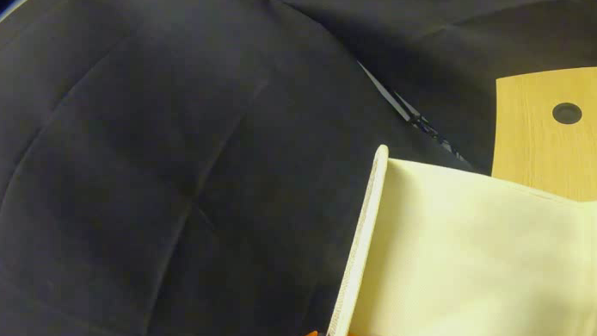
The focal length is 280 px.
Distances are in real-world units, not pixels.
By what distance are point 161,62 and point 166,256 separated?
43.7cm

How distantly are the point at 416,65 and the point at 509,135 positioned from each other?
35.0 centimetres

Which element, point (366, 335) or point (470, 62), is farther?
point (470, 62)

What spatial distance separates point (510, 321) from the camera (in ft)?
0.395

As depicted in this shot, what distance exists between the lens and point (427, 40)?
57.1cm

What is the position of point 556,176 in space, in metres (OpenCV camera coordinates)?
(0.386, -0.012, 0.299)

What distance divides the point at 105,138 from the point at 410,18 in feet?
2.279

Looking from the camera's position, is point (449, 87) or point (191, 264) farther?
point (449, 87)

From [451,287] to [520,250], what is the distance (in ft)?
0.202

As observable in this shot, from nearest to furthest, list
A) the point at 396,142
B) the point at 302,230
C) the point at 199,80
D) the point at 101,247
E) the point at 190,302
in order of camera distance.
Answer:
the point at 101,247
the point at 190,302
the point at 199,80
the point at 302,230
the point at 396,142

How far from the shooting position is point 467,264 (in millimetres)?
145

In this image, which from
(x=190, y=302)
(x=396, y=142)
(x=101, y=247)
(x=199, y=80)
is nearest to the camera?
(x=101, y=247)

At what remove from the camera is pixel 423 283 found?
14.5cm

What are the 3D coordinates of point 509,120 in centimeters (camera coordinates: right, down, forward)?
(39.8, -13.1, 43.2)

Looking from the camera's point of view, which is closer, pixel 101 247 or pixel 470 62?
pixel 101 247

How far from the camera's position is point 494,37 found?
0.452 metres

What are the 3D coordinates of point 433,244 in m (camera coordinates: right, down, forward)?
(0.084, 0.052, 0.156)

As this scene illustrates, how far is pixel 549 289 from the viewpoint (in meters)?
0.123

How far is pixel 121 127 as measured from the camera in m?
0.455

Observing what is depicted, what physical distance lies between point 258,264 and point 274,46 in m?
0.558

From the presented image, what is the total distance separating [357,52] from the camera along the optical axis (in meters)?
0.724

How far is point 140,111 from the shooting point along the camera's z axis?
0.475 metres

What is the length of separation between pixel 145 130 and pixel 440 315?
0.542 metres
